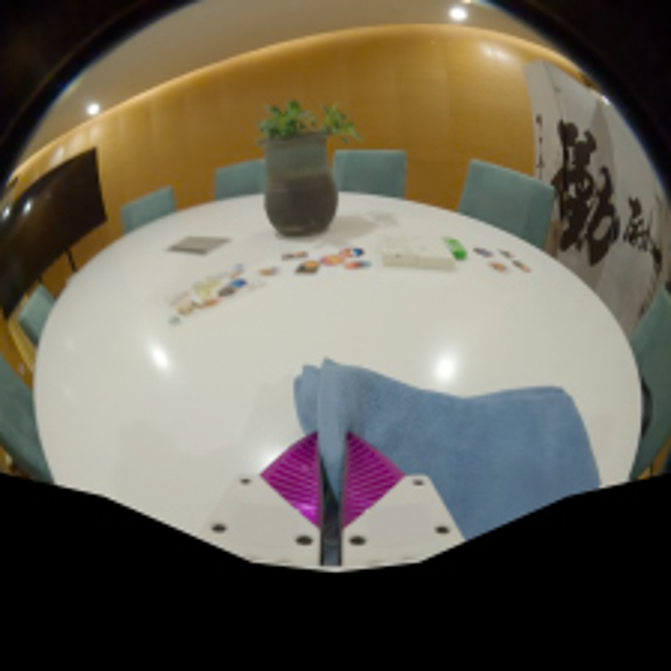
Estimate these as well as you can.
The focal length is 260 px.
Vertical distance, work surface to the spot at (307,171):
17.9 centimetres.
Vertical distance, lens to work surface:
23.9 centimetres.
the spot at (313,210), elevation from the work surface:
7.6 centimetres.
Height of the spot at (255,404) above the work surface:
0.0 centimetres.
